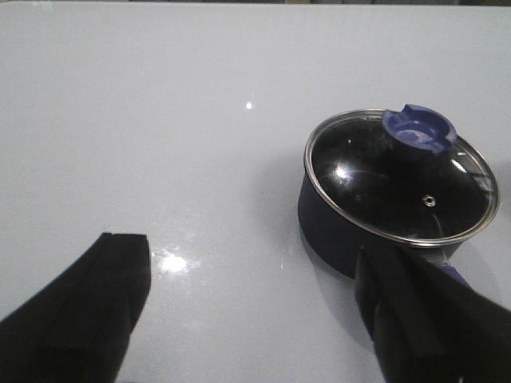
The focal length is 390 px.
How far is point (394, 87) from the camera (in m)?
0.615
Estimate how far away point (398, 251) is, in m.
0.105
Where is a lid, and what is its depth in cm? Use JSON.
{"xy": [435, 197], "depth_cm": 33.1}
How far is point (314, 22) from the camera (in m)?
0.749
